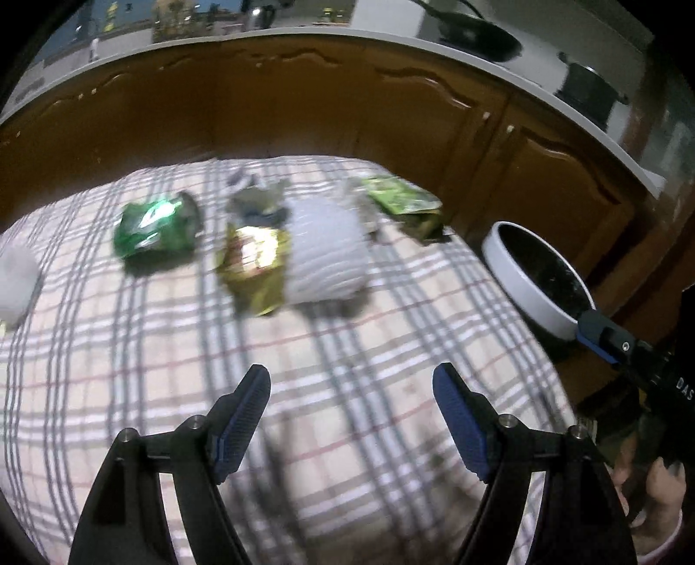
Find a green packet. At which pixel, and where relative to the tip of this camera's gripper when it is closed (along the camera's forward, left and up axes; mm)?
(406, 204), offset (172, -63, 141)

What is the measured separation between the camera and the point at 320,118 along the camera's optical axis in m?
0.871

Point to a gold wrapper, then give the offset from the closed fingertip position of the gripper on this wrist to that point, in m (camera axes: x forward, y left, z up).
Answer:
(254, 265), offset (0.040, 0.064, 0.054)

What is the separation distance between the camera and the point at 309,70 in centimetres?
77.9

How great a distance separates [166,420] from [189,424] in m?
0.097

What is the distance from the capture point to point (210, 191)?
0.284 m

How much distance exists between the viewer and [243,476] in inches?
4.62

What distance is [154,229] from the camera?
0.596ft

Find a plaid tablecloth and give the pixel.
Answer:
(347, 347)

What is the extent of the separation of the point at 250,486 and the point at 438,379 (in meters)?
0.115

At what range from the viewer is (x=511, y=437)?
0.062 meters

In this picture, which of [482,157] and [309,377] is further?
[482,157]

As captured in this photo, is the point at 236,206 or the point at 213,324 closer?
the point at 213,324

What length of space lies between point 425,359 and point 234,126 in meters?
1.408

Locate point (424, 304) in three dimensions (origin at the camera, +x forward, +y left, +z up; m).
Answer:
(0.219, -0.059, -0.008)

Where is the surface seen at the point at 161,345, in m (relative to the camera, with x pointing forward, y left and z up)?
(0.159, 0.138, -0.036)

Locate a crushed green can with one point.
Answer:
[159, 228]

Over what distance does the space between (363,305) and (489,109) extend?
0.643m

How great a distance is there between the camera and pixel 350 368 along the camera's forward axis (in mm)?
174

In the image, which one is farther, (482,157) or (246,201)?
(482,157)

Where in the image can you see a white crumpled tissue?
(15,283)

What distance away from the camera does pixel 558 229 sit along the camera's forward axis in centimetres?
52.1
